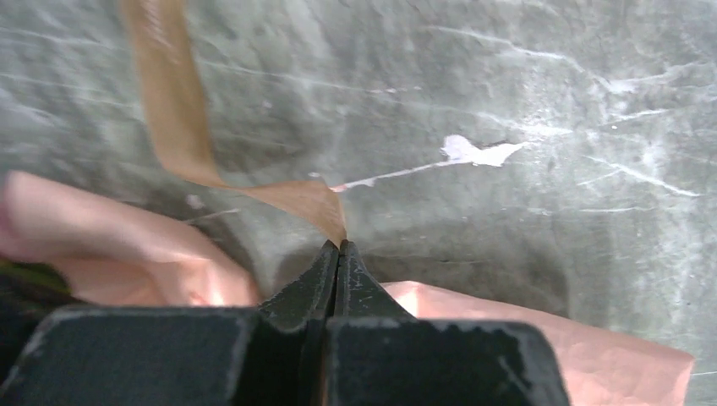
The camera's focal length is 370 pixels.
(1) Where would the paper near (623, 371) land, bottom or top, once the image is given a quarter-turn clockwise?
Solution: bottom
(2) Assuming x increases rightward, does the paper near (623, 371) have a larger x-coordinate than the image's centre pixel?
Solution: yes
